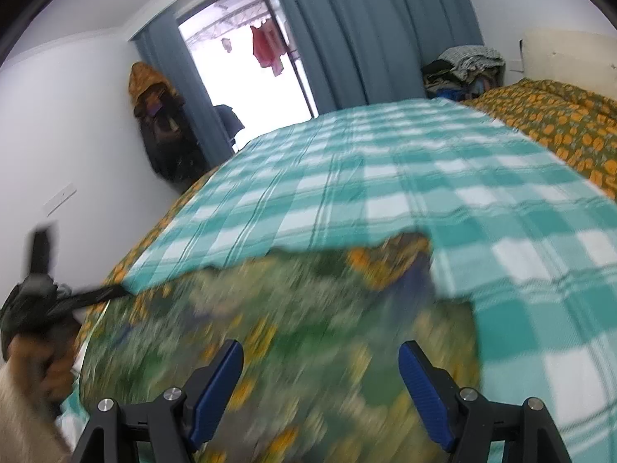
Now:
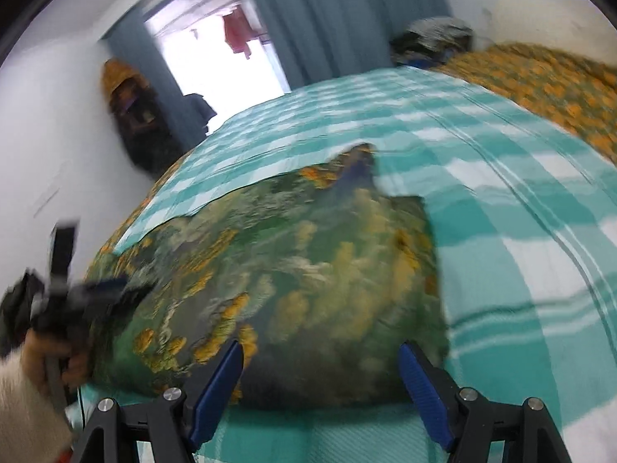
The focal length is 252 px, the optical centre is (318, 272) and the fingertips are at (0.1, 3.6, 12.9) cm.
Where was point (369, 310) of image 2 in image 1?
[419, 461]
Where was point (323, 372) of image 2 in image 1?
out of view
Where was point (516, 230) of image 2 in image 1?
[556, 342]
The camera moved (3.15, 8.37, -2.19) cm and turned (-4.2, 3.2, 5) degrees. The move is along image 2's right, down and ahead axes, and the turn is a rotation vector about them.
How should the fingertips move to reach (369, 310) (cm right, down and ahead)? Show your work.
Same point in image 1: (419, 461)
Lens distortion: too large to triangulate
Depth ≈ 14.9 cm
Right of the camera = (x - centre x) × depth / focal length = (369 - 318) × 14.9 / 252 = 3.0 cm
Down from the camera = (y - centre y) × depth / focal length = (310 - 272) × 14.9 / 252 = 2.2 cm
From the fingertips = (right, down, depth) - fingertips = (3.0, 2.2, 14.9) - (0.1, 3.6, 12.9) = (2.9, -1.4, 2.0) cm
Between the fingers? no
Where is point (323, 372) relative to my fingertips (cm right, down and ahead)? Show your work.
Same point in image 1: out of view, so can't triangulate
Depth ≈ 13.8 cm
Right of the camera ≈ 0.3 cm
Down from the camera ≈ 5.8 cm
From the fingertips = (right, down, depth) - fingertips = (0.3, 5.8, 13.8) - (0.1, 3.6, 12.9) = (0.2, 2.2, 0.9) cm
Between the fingers? no
